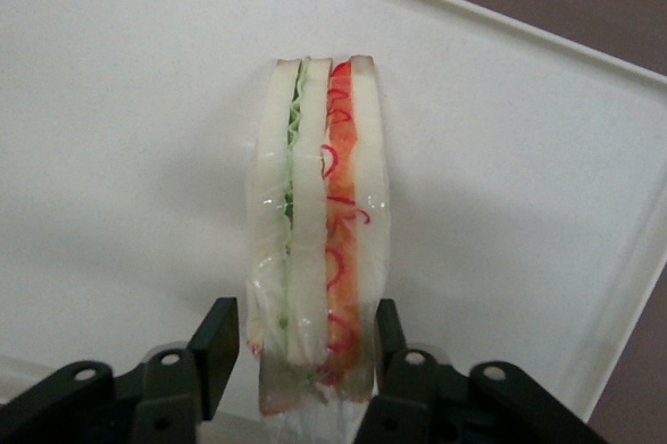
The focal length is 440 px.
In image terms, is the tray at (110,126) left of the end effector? yes
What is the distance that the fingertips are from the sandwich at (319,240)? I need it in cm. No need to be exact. 3 cm away.
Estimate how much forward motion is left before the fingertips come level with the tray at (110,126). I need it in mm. The tray at (110,126): 66 mm.
